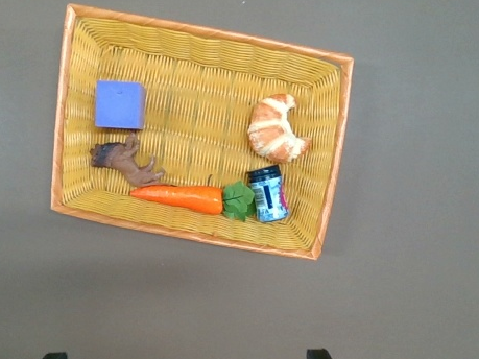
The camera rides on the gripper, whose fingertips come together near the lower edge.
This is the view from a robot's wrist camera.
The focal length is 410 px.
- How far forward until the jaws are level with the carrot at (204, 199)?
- 441mm forward.
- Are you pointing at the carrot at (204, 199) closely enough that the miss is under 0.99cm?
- no
